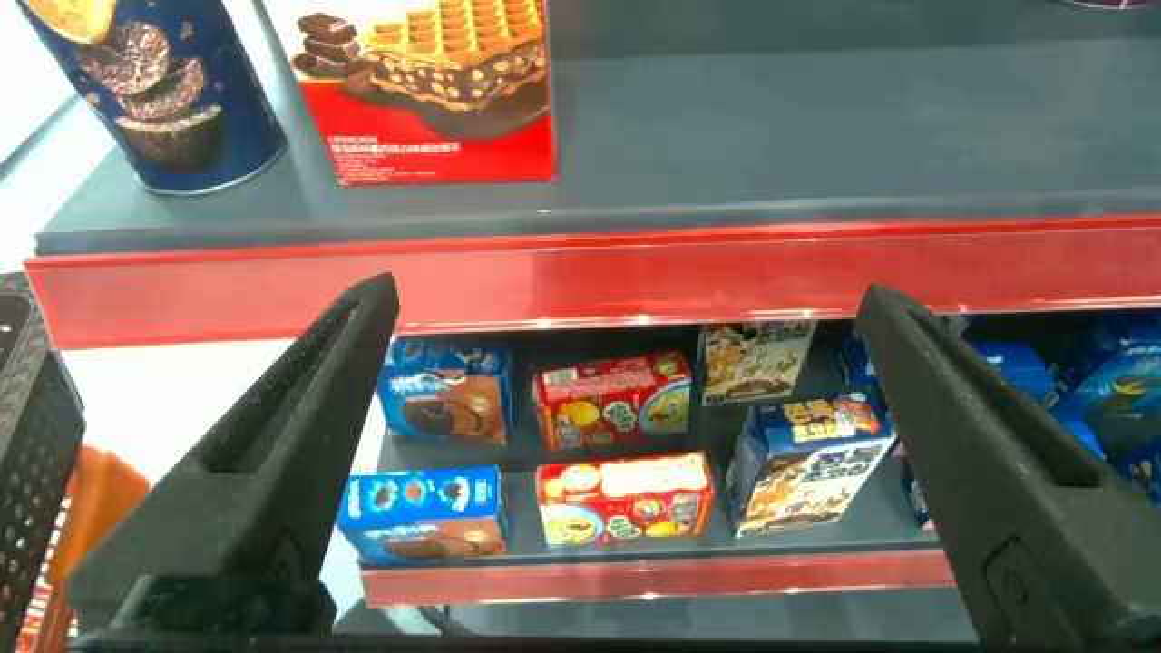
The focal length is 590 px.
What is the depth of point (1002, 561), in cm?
8.2
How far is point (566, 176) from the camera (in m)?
0.255
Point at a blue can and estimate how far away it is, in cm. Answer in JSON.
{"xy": [151, 55], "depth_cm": 21.0}
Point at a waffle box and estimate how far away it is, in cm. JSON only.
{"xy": [421, 71], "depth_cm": 21.4}
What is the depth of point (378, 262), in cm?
23.9
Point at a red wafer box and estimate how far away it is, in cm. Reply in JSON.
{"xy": [623, 499], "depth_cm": 51.0}
